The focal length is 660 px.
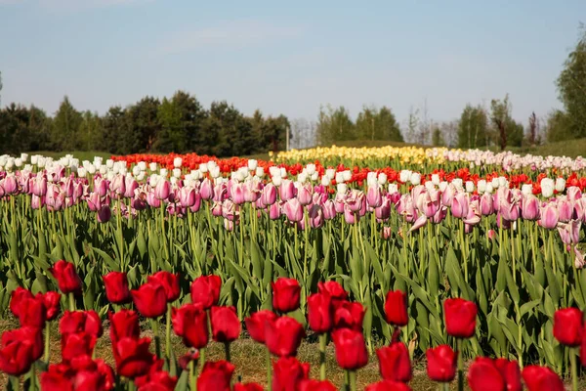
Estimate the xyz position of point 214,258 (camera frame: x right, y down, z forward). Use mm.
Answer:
(-651, 522, 5453)

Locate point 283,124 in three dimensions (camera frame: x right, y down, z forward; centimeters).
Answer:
(-78, -595, 5534)

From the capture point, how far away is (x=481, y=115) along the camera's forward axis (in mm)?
47844

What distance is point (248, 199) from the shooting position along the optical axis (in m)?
5.50

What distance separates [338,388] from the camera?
13.9ft

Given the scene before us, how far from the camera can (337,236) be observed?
6.06 m

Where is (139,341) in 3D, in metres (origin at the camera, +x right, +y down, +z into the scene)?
(-0.46, 0.44, 1.99)

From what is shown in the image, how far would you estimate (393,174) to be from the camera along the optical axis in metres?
9.05

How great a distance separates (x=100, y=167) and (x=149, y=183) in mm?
2650

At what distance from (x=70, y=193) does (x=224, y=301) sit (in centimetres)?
192

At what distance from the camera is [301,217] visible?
500 centimetres

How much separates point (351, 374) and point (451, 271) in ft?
7.77

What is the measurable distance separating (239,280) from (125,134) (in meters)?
37.2

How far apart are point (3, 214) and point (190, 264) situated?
2.74m

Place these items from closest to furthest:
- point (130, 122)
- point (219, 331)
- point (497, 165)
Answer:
1. point (219, 331)
2. point (497, 165)
3. point (130, 122)

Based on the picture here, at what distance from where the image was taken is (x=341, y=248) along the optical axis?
5230mm

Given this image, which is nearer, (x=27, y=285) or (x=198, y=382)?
(x=198, y=382)

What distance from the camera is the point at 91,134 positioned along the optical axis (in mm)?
50031

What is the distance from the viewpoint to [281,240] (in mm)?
5926

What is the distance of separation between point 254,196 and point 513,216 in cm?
208

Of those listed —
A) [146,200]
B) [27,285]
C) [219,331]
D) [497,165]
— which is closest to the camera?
[219,331]

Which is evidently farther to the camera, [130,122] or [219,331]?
[130,122]

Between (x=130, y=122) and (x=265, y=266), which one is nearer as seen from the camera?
(x=265, y=266)
